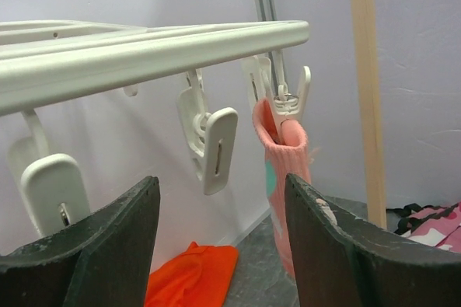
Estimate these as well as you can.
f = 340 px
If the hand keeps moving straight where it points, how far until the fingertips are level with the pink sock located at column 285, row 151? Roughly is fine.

4 cm.

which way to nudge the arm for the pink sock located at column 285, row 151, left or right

Right.

